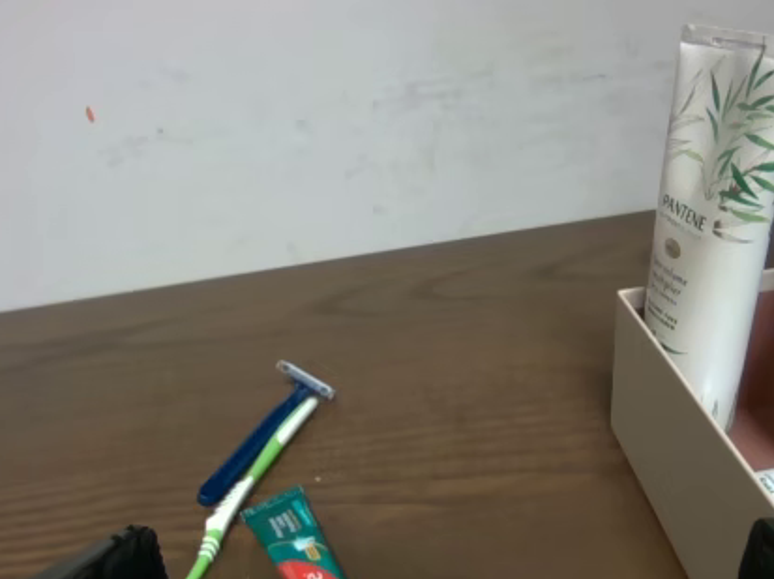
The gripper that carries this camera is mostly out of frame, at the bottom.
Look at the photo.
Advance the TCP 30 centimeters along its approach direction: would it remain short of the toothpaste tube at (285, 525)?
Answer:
No.
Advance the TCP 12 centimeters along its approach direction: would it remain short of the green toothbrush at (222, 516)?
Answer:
Yes.
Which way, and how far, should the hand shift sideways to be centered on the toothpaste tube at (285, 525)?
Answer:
About 77 millimeters left, I think.
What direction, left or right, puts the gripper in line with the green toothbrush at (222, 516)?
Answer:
Looks like left.
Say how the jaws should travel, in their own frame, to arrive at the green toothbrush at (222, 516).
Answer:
It's 114 millimeters left, 154 millimeters down and 177 millimeters forward.
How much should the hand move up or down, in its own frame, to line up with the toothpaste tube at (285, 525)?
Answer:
The gripper's vertical error to the toothpaste tube at (285, 525), expressed in its own frame, is 149 millimeters down.
